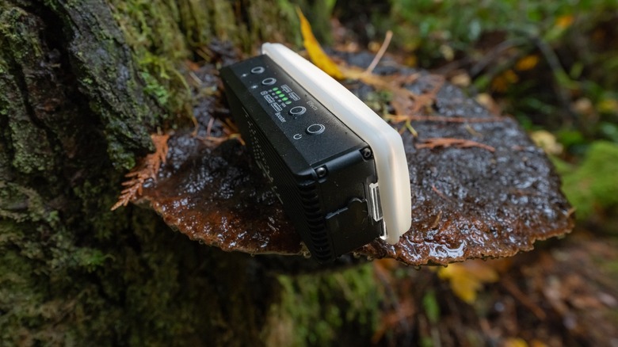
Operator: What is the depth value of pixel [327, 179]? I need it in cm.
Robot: 18.5 cm
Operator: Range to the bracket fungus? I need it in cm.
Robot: 25.2 cm
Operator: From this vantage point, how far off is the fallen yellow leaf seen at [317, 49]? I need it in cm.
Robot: 30.7 cm
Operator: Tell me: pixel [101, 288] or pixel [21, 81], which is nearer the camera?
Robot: Pixel [21, 81]
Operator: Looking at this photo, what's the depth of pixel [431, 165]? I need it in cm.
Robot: 26.1 cm
